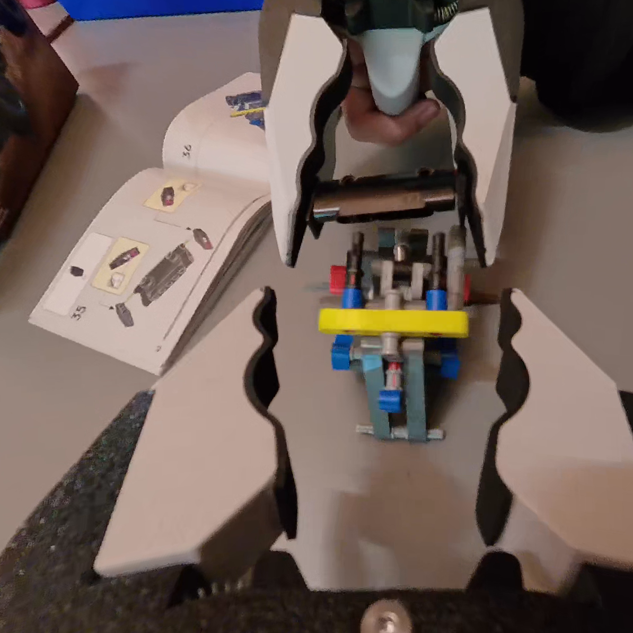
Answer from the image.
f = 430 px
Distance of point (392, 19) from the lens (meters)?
around 0.186 m

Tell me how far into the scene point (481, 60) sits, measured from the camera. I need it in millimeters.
around 165 mm

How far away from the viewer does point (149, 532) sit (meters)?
around 0.068 m

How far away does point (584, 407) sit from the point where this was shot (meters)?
around 0.077 m

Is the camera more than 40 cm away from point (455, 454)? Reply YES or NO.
NO

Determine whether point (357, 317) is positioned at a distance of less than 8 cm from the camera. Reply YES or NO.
NO

